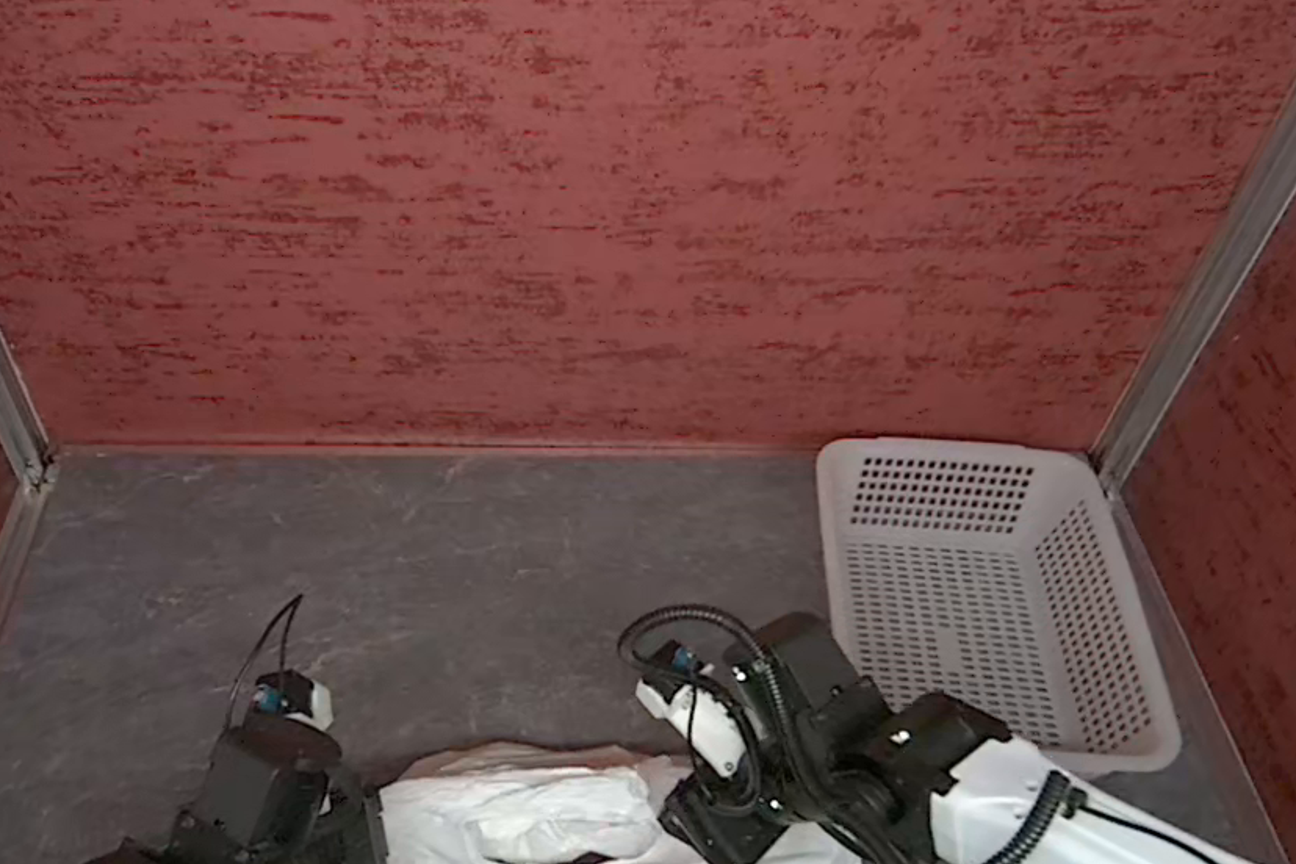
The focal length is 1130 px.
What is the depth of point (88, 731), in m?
1.009
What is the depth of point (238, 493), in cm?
120.6
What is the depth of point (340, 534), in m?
1.175
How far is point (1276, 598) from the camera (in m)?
1.024
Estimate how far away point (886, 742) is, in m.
0.614
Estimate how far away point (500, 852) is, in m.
0.849
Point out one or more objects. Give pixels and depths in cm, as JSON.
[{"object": "white perforated plastic basket", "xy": [1008, 565], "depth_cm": 114.4}]
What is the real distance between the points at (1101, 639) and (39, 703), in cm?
95.8
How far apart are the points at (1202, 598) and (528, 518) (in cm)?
68.4
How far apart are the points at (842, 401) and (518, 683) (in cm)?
48.0
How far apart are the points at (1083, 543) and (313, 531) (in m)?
0.753
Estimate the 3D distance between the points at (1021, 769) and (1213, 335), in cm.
77.2
